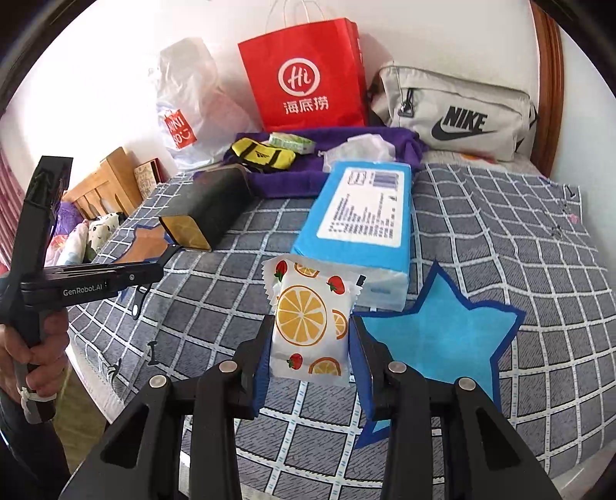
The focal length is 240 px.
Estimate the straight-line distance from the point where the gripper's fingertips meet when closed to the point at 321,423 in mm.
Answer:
78

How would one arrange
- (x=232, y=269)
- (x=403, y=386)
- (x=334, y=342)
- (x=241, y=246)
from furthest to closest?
1. (x=241, y=246)
2. (x=232, y=269)
3. (x=334, y=342)
4. (x=403, y=386)

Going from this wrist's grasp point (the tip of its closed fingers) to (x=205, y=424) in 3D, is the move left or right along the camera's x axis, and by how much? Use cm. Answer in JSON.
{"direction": "left", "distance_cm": 3.0}

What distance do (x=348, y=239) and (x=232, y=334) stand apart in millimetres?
131

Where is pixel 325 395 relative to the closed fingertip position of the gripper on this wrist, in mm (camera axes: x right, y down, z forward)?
(8, 60, 24)

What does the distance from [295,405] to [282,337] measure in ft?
0.272

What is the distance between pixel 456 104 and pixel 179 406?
0.520 metres

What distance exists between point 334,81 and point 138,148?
849 millimetres

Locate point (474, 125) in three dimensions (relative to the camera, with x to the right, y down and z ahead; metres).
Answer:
(0.304, -0.256, 0.312)

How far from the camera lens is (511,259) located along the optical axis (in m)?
0.185

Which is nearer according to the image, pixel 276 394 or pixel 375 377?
pixel 375 377

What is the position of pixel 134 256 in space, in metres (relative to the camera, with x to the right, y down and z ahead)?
(-0.304, -0.010, 0.323)

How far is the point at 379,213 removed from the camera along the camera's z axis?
18.8cm

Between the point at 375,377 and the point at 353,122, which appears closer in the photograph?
the point at 375,377

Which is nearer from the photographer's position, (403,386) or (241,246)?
(403,386)

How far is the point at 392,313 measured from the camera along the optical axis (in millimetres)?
187

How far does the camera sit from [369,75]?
1.342 ft

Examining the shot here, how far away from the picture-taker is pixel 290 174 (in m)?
0.308

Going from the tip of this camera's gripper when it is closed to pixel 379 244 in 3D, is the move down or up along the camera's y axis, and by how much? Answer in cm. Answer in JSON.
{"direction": "up", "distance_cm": 4.9}

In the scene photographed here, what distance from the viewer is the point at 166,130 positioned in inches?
17.27

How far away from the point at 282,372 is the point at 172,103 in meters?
0.548

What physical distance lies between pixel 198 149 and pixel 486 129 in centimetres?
61.1

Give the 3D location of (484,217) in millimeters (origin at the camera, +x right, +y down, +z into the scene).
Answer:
(210, -55, 232)

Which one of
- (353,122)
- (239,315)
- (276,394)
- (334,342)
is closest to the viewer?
(334,342)

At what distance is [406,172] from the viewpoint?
227mm

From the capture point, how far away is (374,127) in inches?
15.73

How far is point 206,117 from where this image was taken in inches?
15.54
